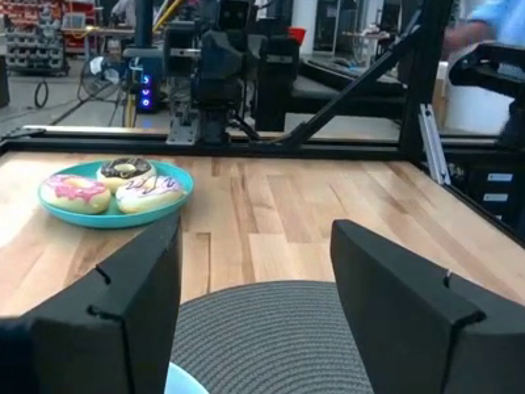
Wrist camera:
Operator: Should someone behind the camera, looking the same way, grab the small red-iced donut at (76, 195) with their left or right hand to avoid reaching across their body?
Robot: left
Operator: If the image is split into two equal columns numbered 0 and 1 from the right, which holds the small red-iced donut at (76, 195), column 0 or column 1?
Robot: column 1
